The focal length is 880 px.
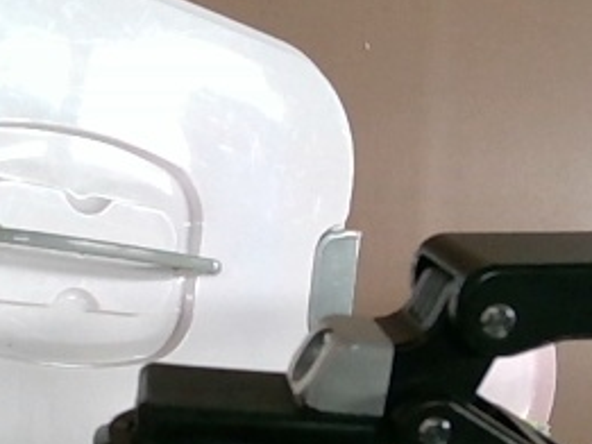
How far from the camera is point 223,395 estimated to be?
0.141 metres

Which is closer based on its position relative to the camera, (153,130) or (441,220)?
(153,130)

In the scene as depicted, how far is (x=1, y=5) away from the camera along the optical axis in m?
0.337

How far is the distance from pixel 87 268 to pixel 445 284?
24.8cm

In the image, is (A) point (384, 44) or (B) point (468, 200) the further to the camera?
(B) point (468, 200)

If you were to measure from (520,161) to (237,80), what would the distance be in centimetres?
50.3

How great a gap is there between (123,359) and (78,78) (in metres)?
0.120

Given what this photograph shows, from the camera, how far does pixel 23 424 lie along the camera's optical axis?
1.124ft

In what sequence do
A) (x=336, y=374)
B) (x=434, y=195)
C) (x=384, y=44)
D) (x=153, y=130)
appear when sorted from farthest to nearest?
1. (x=434, y=195)
2. (x=384, y=44)
3. (x=153, y=130)
4. (x=336, y=374)

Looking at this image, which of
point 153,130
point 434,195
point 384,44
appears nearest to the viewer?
point 153,130

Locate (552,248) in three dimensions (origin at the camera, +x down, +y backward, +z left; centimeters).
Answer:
(0.5, -14.7, -4.2)

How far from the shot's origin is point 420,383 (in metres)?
0.141

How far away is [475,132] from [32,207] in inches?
21.13

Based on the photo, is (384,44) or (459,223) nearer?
(384,44)

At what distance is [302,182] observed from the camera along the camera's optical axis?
45.2 cm

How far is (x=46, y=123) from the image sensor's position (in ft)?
1.154

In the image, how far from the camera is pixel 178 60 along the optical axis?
15.58 inches

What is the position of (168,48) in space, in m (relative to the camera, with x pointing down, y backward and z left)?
(-0.075, -0.393, 0.056)

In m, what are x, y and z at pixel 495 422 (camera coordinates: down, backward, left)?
(0.033, -0.142, -0.032)

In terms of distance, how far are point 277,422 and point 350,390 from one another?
1.3 centimetres

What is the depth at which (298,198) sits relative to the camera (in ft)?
1.477

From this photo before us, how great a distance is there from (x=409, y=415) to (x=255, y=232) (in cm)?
29.7

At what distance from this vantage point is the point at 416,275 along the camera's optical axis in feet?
0.524
